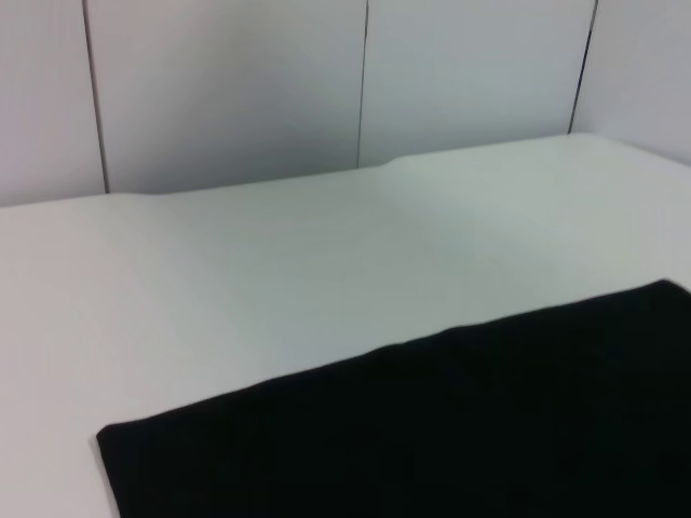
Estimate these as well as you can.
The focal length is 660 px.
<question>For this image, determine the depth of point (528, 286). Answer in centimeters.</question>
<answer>62.5 centimeters</answer>
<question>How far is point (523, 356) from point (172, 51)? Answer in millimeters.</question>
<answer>534 millimeters</answer>
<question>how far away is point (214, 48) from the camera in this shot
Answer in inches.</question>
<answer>31.4 inches</answer>
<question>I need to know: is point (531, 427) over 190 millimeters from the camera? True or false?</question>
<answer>True</answer>
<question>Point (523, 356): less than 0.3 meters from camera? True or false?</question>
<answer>False</answer>
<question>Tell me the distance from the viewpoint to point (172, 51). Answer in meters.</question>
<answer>0.776 meters</answer>
